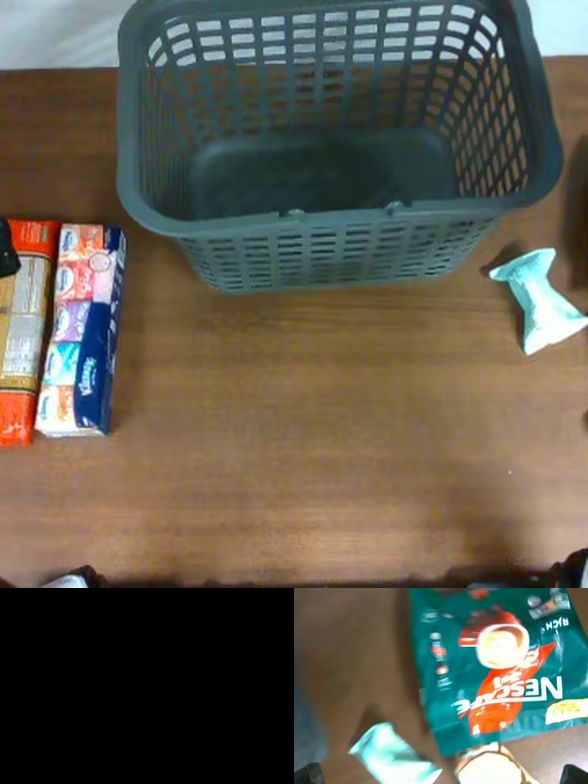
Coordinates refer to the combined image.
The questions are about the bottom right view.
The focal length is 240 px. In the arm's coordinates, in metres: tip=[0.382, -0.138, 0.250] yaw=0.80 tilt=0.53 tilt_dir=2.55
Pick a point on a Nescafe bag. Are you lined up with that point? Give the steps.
Nescafe bag: pixel (503, 685)
Where the gripper would land: (460, 730)
Offset right in the picture ≈ 0.051 m
Offset up in the picture ≈ 0.055 m
Picture right, in the arm's axes = (cos(yaw), sin(yaw)) = (cos(0.80), sin(0.80)) = (0.697, 0.717)
Picture up, in the arm's axes = (-sin(yaw), cos(yaw)) = (-0.717, 0.697)
Move = offset right × picture right + offset up × picture up = 0.051 × (0.697, 0.717) + 0.055 × (-0.717, 0.697) = (-0.004, 0.075) m
New position = tip + move = (0.382, -0.138) + (-0.004, 0.075) = (0.378, -0.063) m
Distance to move = √((-0.004)² + 0.075²) = 0.075 m
Lined up (within 0.02 m)? 0.075 ≥ 0.02, so no
